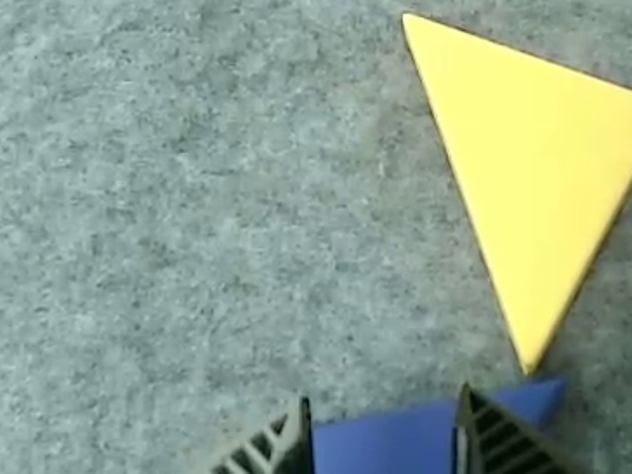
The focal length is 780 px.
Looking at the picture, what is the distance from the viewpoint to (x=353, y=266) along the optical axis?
6.55 inches

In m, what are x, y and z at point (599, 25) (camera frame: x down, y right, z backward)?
(-0.047, 0.063, -0.173)

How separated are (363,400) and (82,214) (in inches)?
3.12

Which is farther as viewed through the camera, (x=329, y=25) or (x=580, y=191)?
(x=329, y=25)

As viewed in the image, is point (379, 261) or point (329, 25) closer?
point (379, 261)

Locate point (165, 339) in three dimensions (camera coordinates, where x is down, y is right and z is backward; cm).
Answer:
(2.2, -3.2, -17.0)

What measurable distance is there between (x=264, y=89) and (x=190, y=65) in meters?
0.020

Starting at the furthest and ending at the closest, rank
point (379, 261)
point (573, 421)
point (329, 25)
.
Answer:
point (329, 25), point (379, 261), point (573, 421)

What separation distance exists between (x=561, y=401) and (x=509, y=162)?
50mm

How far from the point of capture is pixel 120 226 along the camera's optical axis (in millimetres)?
183

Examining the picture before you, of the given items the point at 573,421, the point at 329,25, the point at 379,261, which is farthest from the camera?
the point at 329,25

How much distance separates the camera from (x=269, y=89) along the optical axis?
18.7 centimetres

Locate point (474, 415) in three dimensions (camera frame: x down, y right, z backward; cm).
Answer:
(2.7, 2.4, -11.6)

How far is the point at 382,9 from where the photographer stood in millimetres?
188

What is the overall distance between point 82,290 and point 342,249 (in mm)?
59

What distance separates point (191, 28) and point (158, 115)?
0.024 m

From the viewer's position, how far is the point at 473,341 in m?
0.155

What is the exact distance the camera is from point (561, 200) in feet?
0.506

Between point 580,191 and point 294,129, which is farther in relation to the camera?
point 294,129

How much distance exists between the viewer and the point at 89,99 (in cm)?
19.8

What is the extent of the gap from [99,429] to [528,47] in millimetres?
124

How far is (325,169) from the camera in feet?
0.579

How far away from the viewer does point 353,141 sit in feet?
0.581
